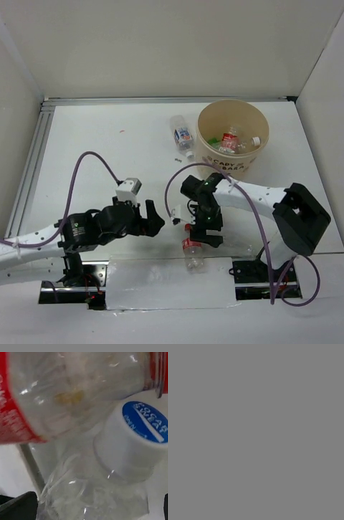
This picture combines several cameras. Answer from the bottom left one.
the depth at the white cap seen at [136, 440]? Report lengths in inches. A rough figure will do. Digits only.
4

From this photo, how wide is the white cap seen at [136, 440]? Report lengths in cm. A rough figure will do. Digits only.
3

